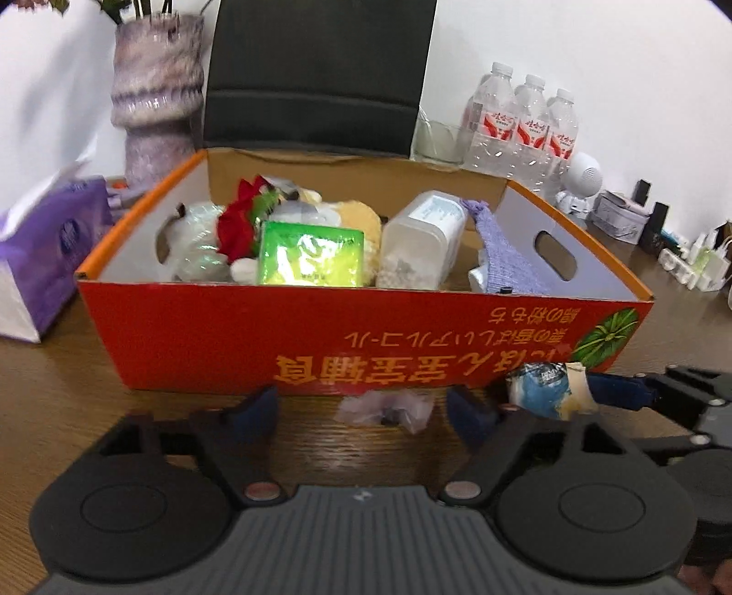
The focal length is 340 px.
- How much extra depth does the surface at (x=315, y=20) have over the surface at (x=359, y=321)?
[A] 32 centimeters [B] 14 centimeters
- [B]
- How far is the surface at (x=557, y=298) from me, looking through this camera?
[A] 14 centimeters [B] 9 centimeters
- [A]
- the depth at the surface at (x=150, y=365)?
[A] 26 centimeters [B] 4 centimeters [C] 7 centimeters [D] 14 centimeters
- [D]
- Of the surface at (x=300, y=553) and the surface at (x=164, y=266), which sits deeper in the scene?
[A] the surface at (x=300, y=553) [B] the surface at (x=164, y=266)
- [B]
